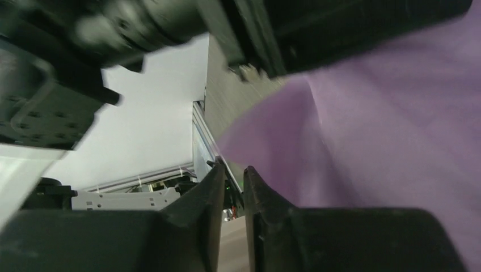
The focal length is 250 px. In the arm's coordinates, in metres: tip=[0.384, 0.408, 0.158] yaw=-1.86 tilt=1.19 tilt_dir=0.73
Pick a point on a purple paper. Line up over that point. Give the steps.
Purple paper: at (361, 139)
Spot straight below the gripper: (382, 135)
Error right in the picture ~ -0.019 m
Error up in the picture ~ -0.011 m
Picture right, in the arm's axes = (cos(yaw), sin(yaw)) = (cos(-1.86), sin(-1.86)) = (-0.285, -0.958)
Picture up, in the arm's axes = (-sin(yaw), cos(yaw)) = (0.958, -0.285)
Move = error right * picture right + error up * picture up = -0.019 * (-0.285, -0.958) + (-0.011) * (0.958, -0.285) = (-0.005, 0.021) m
Target = tip + move = (0.384, 0.408) + (-0.005, 0.021) = (0.379, 0.429) m
Length of the move = sqrt((-0.005)**2 + 0.021**2) = 0.022 m
Lined up before the move (within 0.02 m)? 0.022 >= 0.02, so no
